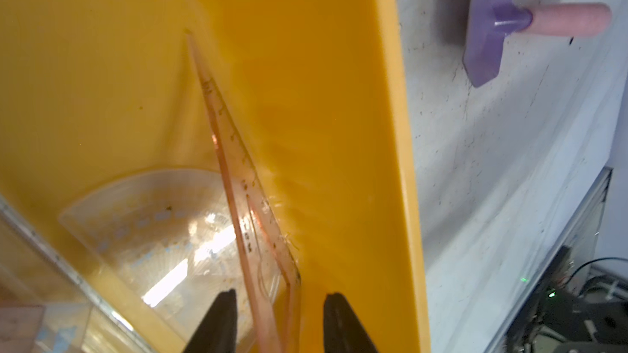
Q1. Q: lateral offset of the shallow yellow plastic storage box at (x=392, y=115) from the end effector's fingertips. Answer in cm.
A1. 2.4 centimetres right.

